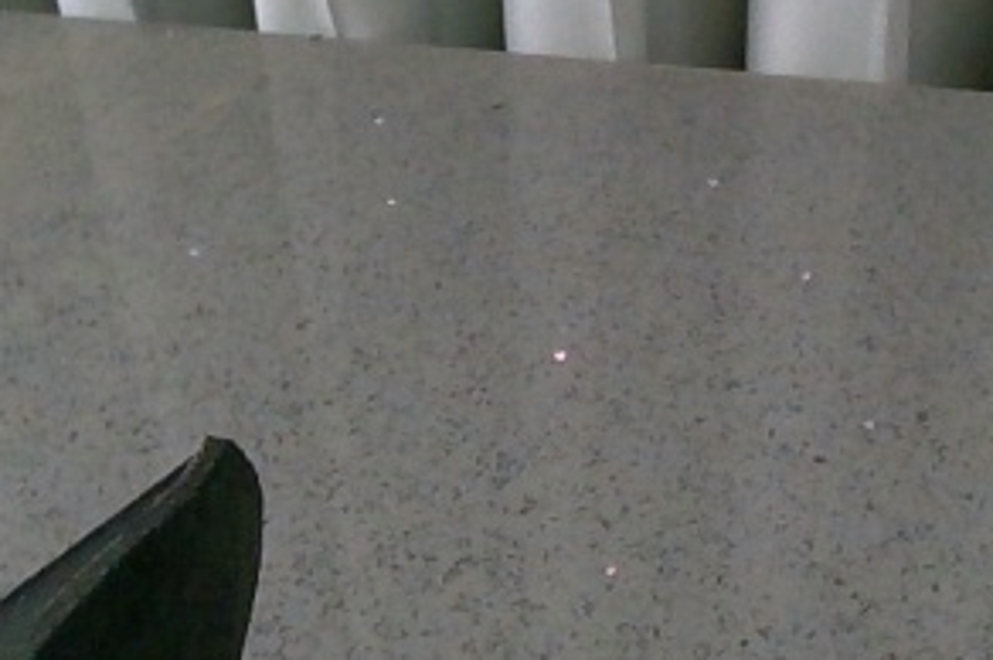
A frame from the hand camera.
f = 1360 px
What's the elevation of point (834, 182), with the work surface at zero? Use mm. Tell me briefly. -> Its height is 0 mm.
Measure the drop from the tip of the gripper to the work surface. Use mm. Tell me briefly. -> I'd estimate 232 mm.
